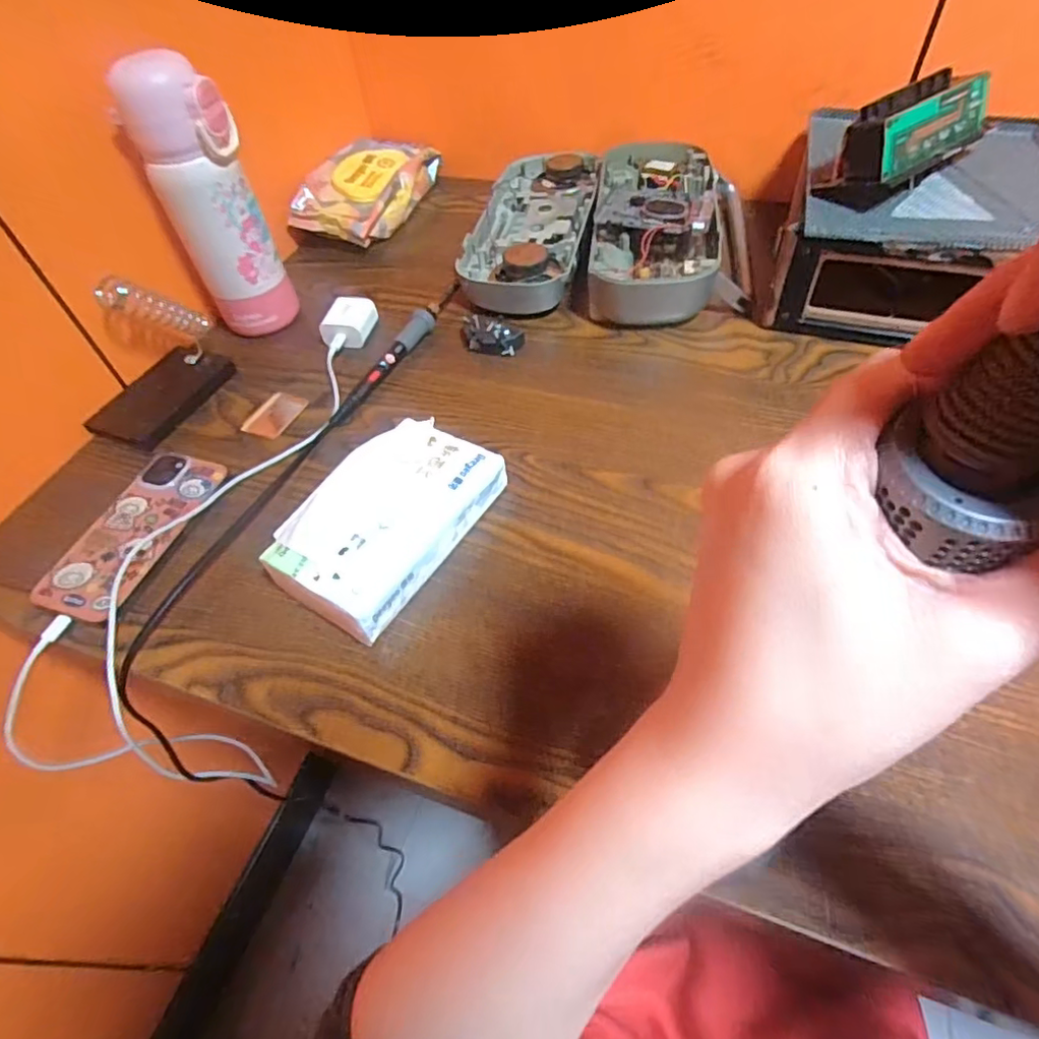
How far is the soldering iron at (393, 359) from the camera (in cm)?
53.7
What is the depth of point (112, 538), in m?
0.421
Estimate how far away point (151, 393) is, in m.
0.512
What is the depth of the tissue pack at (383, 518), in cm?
40.9
